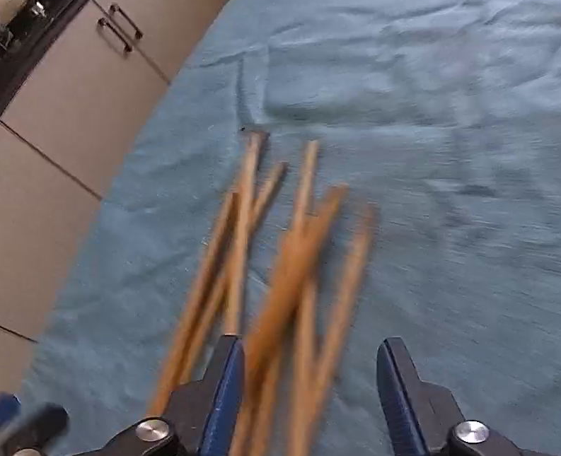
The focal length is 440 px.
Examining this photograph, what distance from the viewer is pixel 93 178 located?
3.295 feet

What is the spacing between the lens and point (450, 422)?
78mm

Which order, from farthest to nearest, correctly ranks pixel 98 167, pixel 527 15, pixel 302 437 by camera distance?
1. pixel 98 167
2. pixel 527 15
3. pixel 302 437

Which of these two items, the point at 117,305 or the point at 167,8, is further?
the point at 167,8

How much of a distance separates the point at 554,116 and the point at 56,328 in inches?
15.42

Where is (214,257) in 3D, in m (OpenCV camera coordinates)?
(-0.042, 0.018, 0.268)

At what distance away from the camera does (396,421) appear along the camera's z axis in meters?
0.089

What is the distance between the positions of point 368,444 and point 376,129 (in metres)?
0.185

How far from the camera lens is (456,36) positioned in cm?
27.2

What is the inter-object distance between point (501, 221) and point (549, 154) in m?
0.050

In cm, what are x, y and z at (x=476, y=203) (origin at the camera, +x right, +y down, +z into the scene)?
(10.1, -1.3, 20.8)

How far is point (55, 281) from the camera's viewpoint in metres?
0.935

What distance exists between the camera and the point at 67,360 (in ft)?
0.977

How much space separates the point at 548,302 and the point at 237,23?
404 millimetres

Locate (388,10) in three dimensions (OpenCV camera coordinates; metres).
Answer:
(0.087, -0.182, 0.323)

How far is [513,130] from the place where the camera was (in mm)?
216

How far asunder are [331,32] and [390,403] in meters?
0.323

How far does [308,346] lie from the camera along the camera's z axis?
208 millimetres

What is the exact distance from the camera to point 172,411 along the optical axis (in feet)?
0.287

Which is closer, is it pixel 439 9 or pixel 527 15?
pixel 527 15

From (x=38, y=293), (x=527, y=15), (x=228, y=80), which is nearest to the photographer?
(x=527, y=15)

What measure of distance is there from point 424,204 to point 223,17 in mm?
359
